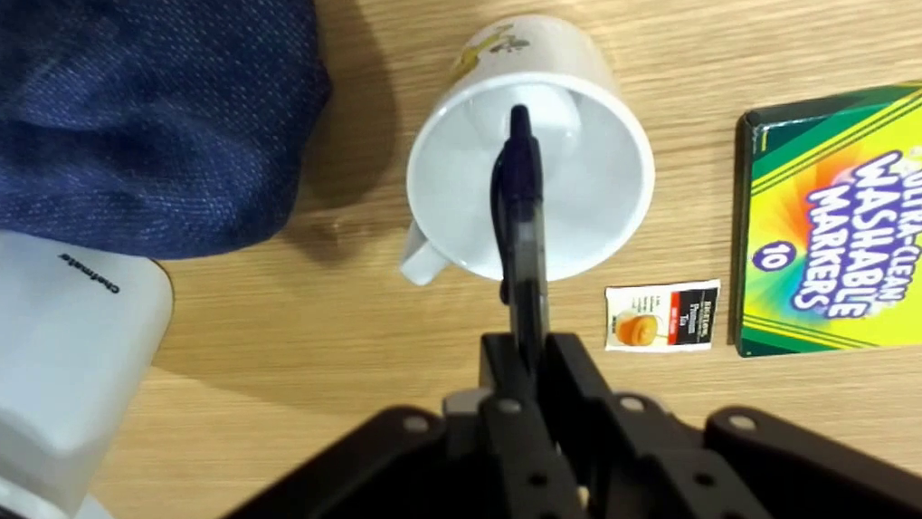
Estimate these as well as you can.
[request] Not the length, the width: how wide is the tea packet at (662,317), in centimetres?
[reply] That'd be about 6.3 centimetres.
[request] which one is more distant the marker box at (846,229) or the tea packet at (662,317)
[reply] Farther: the tea packet
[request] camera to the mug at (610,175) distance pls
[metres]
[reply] About 0.264 metres from the camera.
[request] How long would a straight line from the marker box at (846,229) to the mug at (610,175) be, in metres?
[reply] Around 0.164 metres, point to point.
